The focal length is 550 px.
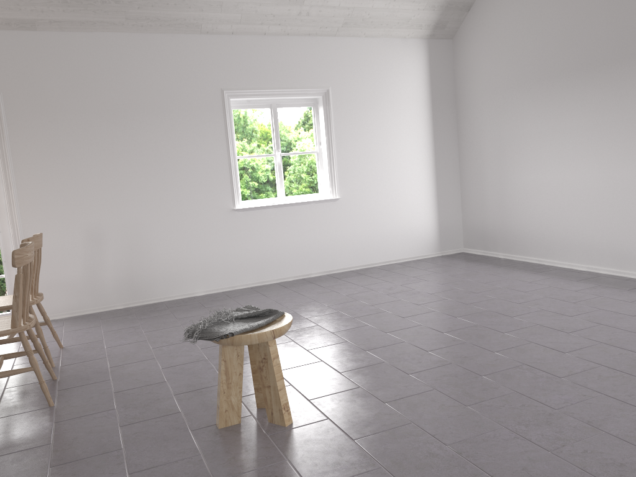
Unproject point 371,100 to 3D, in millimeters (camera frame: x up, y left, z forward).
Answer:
(1589, -613, 6362)

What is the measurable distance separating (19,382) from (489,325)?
314 centimetres

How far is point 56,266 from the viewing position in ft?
17.0

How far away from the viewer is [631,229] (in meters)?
4.86

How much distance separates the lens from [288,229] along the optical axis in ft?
19.9

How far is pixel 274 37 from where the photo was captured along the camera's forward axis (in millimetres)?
5848

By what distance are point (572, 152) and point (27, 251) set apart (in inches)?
187

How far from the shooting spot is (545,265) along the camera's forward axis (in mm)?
5761

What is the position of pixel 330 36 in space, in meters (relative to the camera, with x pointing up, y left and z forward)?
(2.24, -0.14, 6.09)

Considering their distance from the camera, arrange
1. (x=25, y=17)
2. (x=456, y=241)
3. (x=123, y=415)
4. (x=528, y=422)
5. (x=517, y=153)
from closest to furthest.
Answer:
(x=528, y=422) < (x=123, y=415) < (x=25, y=17) < (x=517, y=153) < (x=456, y=241)

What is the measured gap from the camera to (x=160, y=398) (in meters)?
3.04

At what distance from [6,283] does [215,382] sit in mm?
3087

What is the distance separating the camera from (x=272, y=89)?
5872 millimetres

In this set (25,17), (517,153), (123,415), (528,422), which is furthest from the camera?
(517,153)

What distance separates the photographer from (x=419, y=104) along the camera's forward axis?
6628mm

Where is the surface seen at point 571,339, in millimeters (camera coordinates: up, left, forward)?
(-629, -1577, 3433)

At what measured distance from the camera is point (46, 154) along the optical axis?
507cm

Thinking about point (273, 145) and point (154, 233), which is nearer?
point (154, 233)

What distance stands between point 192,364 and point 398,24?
455cm

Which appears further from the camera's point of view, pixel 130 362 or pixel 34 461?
pixel 130 362

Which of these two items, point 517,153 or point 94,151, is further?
point 517,153

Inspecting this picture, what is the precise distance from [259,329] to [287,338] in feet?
4.70

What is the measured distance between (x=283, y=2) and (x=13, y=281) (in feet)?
12.3
